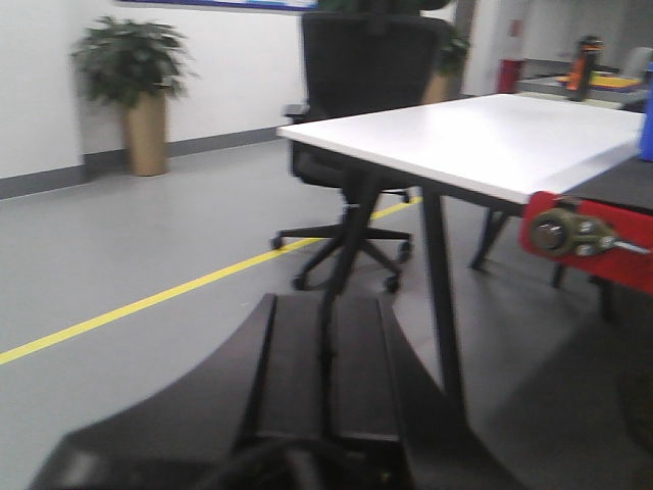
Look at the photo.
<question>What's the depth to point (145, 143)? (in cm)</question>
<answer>307.3 cm.</answer>
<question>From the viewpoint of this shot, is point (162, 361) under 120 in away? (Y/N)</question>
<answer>Y</answer>
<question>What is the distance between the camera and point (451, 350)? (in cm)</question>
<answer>127.0 cm, roughly.</answer>
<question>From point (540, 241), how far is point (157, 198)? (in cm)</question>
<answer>About 247.1 cm.</answer>
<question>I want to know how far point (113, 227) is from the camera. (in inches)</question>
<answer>Somewhere near 95.9 in.</answer>
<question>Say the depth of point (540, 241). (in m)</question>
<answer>Maybe 0.674 m.</answer>
